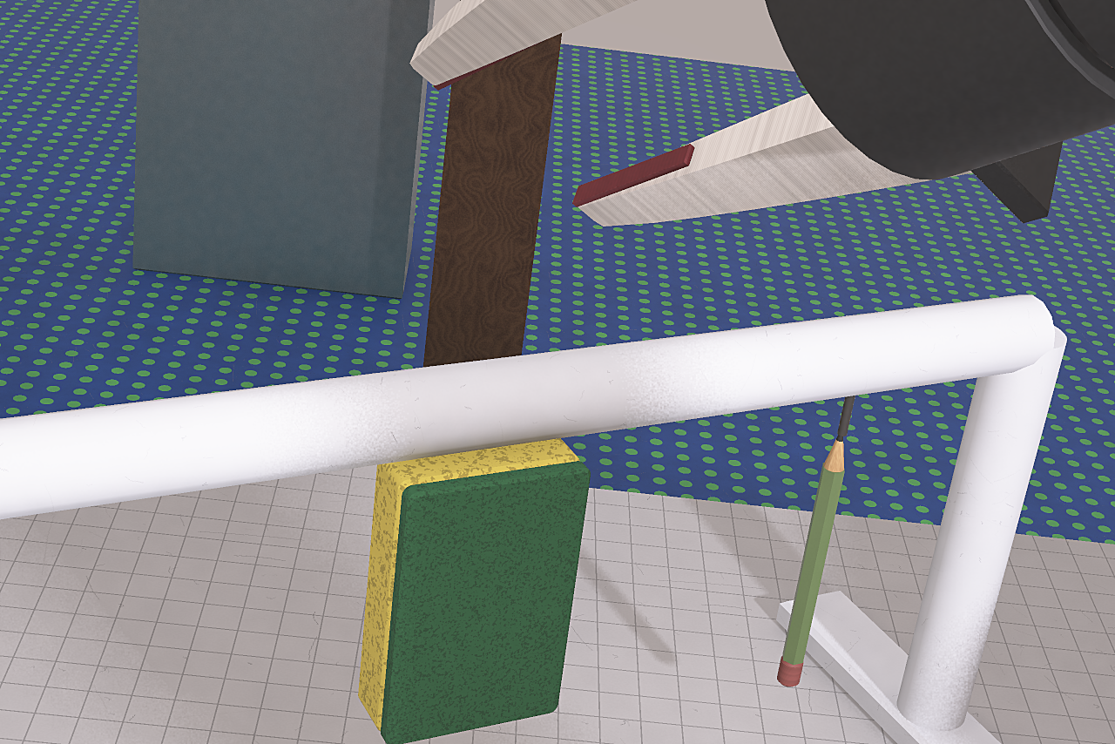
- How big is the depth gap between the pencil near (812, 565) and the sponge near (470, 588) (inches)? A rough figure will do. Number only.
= 4
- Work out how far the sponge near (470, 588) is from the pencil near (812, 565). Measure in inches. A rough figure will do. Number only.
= 6
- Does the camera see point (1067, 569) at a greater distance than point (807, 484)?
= No.
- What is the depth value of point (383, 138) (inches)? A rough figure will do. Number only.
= 119
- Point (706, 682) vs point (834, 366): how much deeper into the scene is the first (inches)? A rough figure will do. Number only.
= 6
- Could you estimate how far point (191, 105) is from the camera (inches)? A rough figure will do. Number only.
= 118
